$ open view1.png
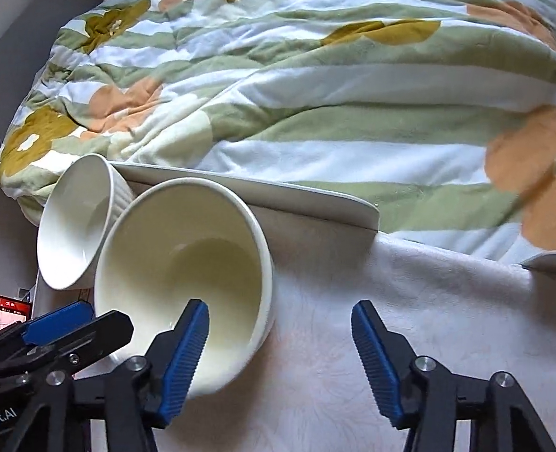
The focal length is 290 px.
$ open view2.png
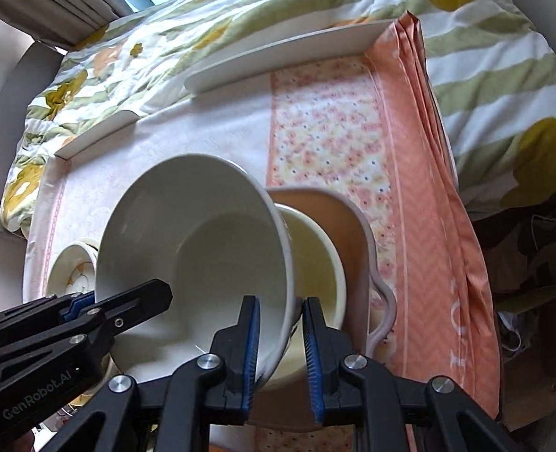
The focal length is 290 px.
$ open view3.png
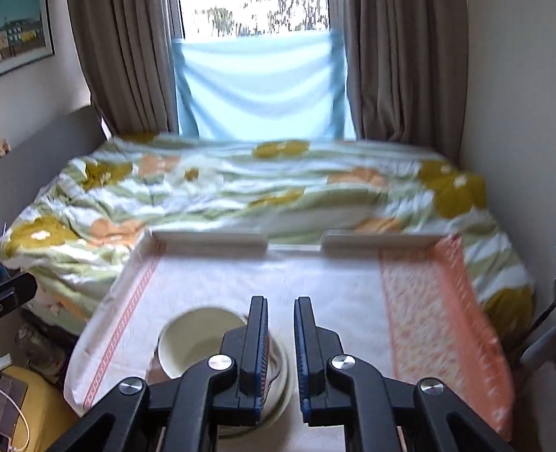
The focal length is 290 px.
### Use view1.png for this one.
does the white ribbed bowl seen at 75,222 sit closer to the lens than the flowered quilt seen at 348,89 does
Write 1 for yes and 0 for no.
1

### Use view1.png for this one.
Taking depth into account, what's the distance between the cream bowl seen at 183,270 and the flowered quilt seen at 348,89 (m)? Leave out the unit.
0.351

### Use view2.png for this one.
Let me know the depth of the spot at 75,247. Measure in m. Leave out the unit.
0.307

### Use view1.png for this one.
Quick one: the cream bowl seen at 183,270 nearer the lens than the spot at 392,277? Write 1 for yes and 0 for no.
0

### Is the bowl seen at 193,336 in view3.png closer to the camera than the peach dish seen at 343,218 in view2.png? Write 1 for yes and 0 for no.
0

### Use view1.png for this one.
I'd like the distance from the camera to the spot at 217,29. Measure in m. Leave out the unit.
0.580

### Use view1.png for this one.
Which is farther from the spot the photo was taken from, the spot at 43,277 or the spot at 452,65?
spot at 452,65

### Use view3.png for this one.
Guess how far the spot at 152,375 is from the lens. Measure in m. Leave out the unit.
0.393

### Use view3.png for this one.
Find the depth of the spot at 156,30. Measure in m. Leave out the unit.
1.251

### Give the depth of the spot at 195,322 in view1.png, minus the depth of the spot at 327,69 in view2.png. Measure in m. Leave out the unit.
-0.182

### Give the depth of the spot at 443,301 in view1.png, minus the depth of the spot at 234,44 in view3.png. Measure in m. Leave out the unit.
-1.284

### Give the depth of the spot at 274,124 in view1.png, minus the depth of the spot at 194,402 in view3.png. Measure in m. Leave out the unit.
0.384

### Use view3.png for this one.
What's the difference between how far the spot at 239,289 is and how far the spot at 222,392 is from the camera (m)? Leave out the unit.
0.455

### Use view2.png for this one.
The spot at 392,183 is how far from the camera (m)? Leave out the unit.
0.228

